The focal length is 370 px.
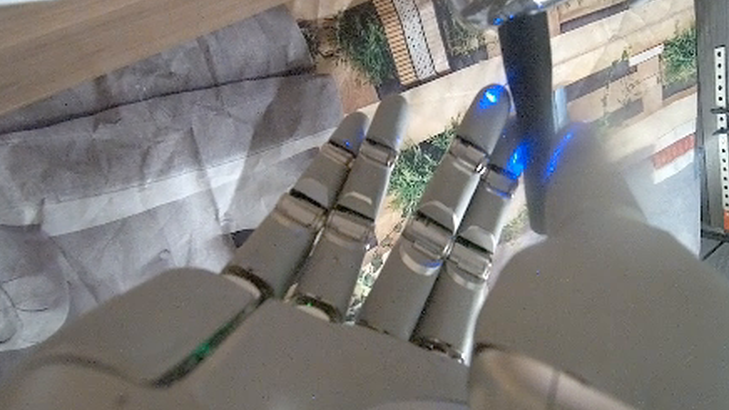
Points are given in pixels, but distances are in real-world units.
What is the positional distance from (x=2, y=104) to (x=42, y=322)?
22.6cm

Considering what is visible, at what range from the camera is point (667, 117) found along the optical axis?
0.75 metres

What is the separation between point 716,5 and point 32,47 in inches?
80.33

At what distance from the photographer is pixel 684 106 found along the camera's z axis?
759 mm

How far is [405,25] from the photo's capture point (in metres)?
0.55

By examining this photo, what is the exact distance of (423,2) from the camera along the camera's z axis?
55.7cm

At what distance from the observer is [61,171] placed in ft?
1.55

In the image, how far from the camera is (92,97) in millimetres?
475

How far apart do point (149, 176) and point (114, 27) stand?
18.1 centimetres

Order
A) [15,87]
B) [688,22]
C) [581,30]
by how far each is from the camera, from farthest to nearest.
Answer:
[688,22] → [581,30] → [15,87]

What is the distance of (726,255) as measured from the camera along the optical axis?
1620 millimetres

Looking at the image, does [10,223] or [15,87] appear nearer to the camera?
[15,87]

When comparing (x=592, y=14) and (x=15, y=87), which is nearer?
(x=15, y=87)

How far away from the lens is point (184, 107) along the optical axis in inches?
19.78

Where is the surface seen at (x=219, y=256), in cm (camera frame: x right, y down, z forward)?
(-19.9, 7.0, 54.6)

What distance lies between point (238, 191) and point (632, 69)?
0.75 meters

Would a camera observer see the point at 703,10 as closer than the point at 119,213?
No

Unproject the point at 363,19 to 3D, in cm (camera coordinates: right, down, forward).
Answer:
(0.3, -23.3, 53.7)

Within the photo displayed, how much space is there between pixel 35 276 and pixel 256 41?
1.202 feet

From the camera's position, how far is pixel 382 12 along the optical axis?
54.2 centimetres

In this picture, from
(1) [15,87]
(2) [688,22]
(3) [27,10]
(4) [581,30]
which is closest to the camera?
(3) [27,10]

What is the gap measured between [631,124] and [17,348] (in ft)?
3.33

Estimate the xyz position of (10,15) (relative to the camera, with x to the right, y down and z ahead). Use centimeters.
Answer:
(-22.2, -10.9, 27.3)
